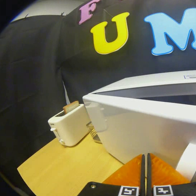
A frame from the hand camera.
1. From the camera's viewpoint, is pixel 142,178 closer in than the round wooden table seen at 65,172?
yes
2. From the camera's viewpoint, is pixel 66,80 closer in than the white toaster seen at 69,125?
no
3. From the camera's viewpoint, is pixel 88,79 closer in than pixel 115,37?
no
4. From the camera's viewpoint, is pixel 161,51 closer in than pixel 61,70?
yes
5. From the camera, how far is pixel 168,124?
about 0.100 metres
